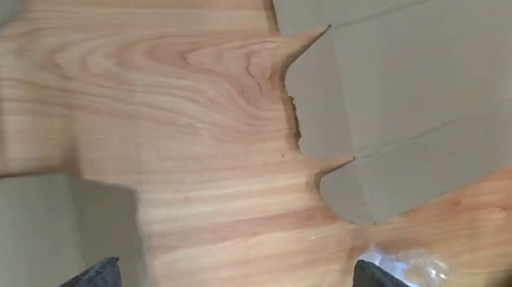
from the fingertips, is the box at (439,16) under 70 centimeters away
yes
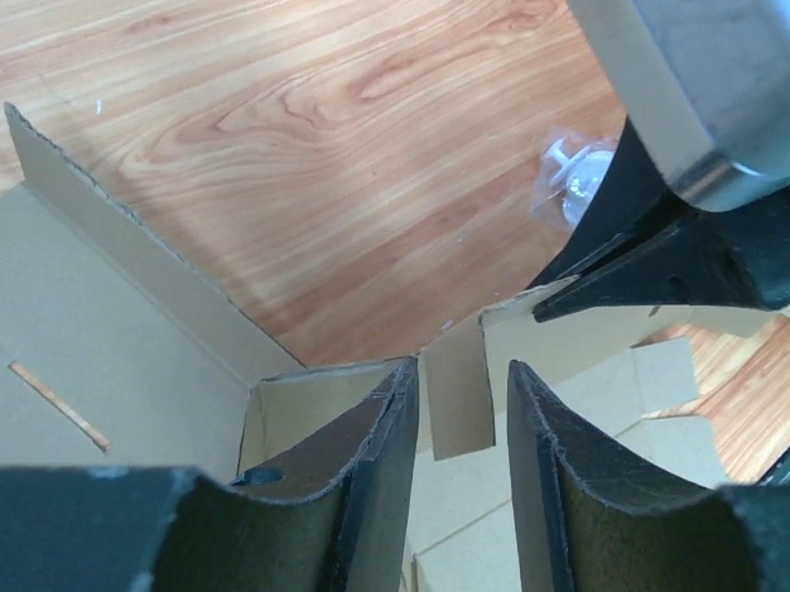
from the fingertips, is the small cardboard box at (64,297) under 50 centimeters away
yes
